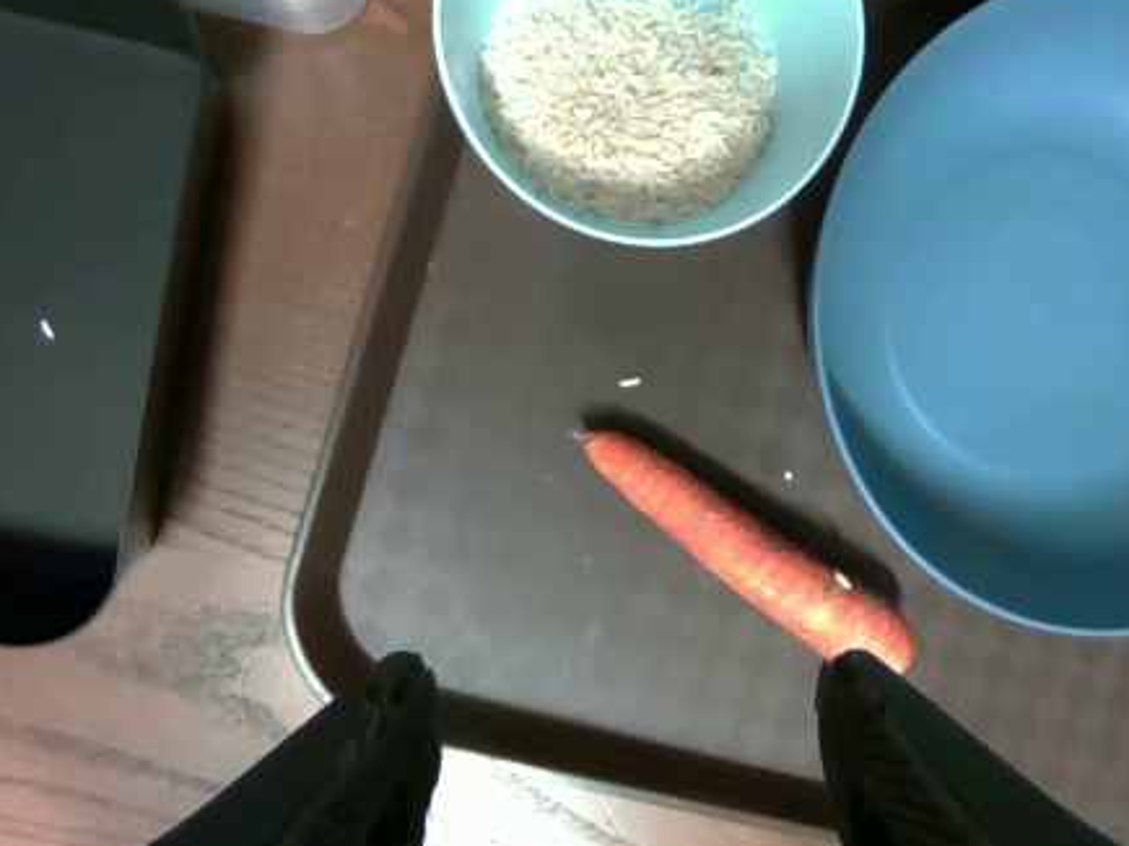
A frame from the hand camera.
Quick check: the carrot wider than 2 in? -> no
Between the small pale-blue bowl located at (x=826, y=60) and the blue dish located at (x=1119, y=276), which is nearer the lens? -> small pale-blue bowl
Estimate the actual length of the carrot. [inches] No need to be exact. -> 5
